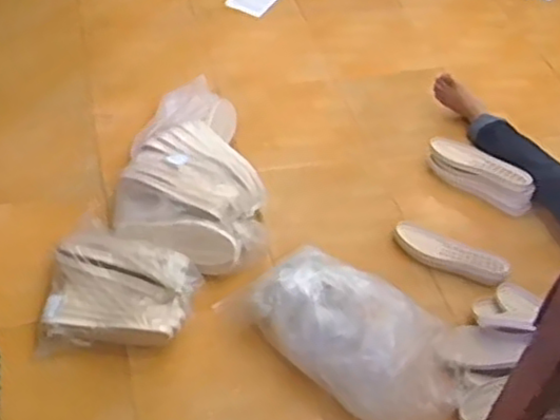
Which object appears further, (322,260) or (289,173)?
(289,173)

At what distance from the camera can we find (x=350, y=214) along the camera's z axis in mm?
1909

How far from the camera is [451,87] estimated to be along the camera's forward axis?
2.22 m

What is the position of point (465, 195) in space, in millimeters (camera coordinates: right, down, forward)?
(535, -41, 2085)

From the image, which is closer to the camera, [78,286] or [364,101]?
[78,286]

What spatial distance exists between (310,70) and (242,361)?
1.08m

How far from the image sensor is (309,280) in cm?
154.9

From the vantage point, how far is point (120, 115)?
2.08 metres

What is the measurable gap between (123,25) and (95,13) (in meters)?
0.11

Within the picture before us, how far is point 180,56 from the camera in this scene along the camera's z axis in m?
2.32

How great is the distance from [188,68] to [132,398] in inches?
44.25

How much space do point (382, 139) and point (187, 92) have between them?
58.8 cm

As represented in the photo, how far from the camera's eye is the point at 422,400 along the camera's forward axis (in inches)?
58.71

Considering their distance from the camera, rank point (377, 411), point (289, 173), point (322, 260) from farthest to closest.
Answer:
1. point (289, 173)
2. point (322, 260)
3. point (377, 411)

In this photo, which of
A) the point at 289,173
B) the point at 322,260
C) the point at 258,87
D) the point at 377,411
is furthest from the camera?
the point at 258,87

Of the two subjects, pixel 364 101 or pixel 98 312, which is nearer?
pixel 98 312

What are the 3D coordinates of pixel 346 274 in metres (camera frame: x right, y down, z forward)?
(0.144, 0.141, 1.568)

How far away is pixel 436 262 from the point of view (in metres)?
1.86

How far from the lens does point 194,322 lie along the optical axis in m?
1.62

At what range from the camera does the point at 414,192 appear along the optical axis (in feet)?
6.90

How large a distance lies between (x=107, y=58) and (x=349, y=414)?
127.2cm

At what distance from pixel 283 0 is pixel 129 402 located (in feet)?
5.27

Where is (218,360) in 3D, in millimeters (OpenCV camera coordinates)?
(-135, 331, 1586)
